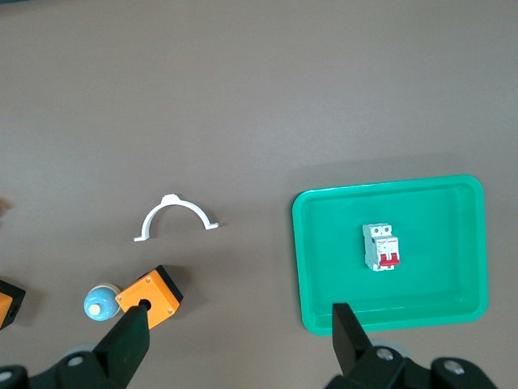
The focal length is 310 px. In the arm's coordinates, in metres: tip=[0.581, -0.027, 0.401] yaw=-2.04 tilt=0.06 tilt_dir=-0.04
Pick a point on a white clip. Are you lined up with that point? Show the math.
White clip: at (170, 198)
Where the gripper would land: (258, 214)
Error right in the picture ≈ -0.154 m
Error up in the picture ≈ 0.030 m
Picture right, in the arm's axes = (cos(yaw), sin(yaw)) = (cos(-2.04), sin(-2.04)) = (-0.452, -0.892)
Picture up, in the arm's axes = (-sin(yaw), cos(yaw)) = (0.892, -0.452)
Move = error right · picture right + error up · picture up = -0.154 · (-0.452, -0.892) + 0.030 · (0.892, -0.452) = (0.096, 0.124) m
Target = tip + move = (0.581, -0.027) + (0.096, 0.124) = (0.677, 0.097) m
Length of the move = √(0.096² + 0.124²) = 0.157 m
Lined up (within 0.02 m)? 0.157 ≥ 0.02, so no
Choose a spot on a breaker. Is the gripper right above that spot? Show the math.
Breaker: at (382, 247)
Where the gripper would land: (258, 214)
Error right in the picture ≈ 0.203 m
Error up in the picture ≈ -0.049 m
Picture right, in the arm's axes = (cos(yaw), sin(yaw)) = (cos(-2.04), sin(-2.04)) = (-0.452, -0.892)
Picture up, in the arm's axes = (-sin(yaw), cos(yaw)) = (0.892, -0.452)
Move = error right · picture right + error up · picture up = 0.203 · (-0.452, -0.892) + (-0.049) · (0.892, -0.452) = (-0.135, -0.159) m
Target = tip + move = (0.581, -0.027) + (-0.135, -0.159) = (0.446, -0.186) m
Length of the move = √((-0.135)² + (-0.159)²) = 0.209 m
Lined up (within 0.02 m)? 0.209 ≥ 0.02, so no
